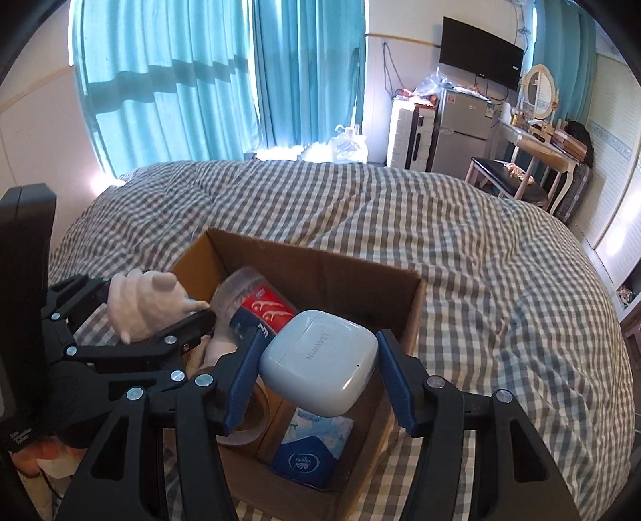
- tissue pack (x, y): (313,449)
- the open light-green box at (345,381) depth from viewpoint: Not found
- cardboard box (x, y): (404,304)
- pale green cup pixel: Not found
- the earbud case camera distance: 0.10 m
